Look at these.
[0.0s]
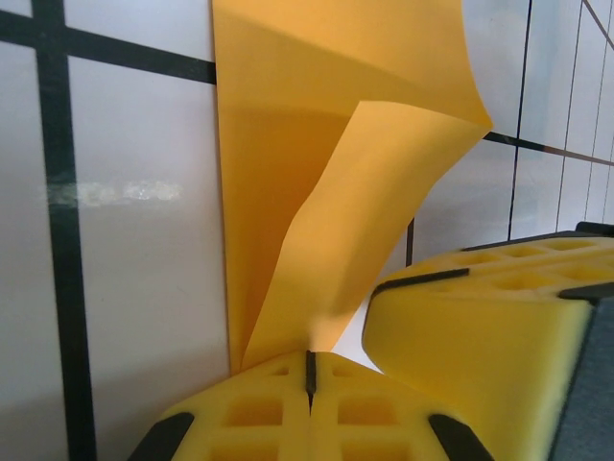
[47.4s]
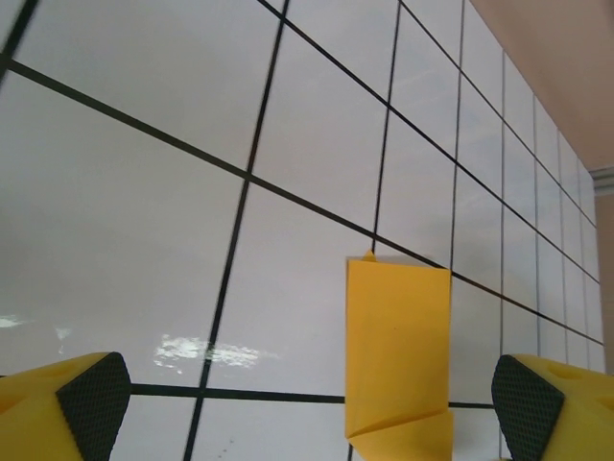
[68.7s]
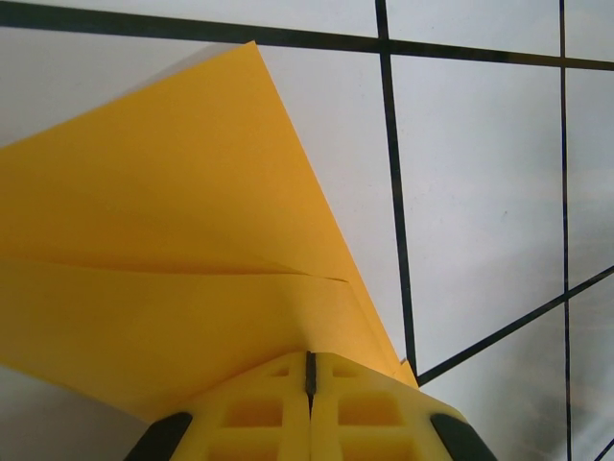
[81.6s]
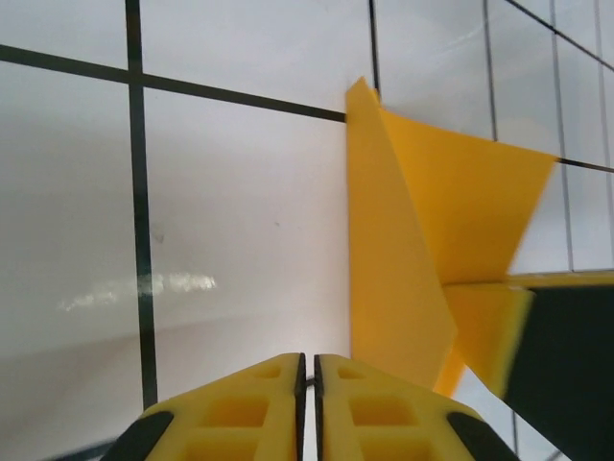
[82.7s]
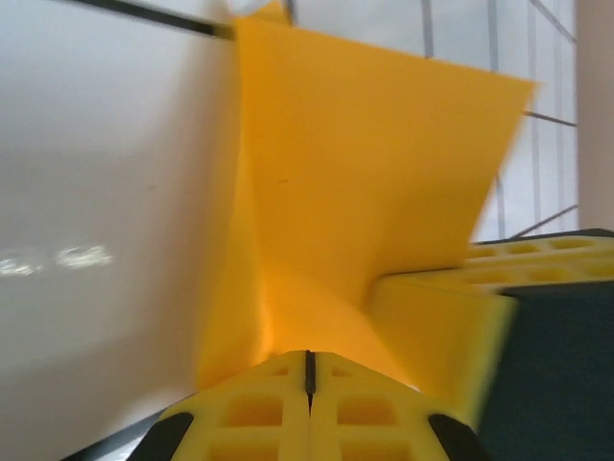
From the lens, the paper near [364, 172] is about 104 millimetres away.
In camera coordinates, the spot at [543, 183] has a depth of 362 millimetres.
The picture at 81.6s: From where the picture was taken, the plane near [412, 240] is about 125 millimetres away.
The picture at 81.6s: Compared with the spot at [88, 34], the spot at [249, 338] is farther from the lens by 24 millimetres.
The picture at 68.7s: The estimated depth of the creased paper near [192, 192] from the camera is 78 millimetres.
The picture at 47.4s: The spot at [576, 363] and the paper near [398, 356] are 406 millimetres apart.
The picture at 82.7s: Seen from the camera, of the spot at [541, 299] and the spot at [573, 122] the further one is the spot at [573, 122].
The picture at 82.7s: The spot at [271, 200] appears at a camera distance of 114 millimetres.
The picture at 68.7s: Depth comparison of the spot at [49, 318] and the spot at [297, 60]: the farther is the spot at [297, 60].
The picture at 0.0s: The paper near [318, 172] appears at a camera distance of 92 millimetres.
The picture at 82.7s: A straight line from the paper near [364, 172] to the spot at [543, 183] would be 336 millimetres long.
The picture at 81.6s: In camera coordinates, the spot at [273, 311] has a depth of 130 millimetres.
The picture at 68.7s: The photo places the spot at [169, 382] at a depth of 77 millimetres.
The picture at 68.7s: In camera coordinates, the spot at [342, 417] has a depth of 72 millimetres.
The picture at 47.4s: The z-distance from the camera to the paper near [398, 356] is 250 millimetres.
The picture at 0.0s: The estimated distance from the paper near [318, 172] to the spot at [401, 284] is 33 millimetres.
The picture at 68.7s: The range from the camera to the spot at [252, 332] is 86 millimetres.
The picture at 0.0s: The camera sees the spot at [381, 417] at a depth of 72 millimetres.
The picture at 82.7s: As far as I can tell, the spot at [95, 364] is 85 millimetres from the camera.
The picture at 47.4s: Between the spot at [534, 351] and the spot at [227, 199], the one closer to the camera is the spot at [227, 199].
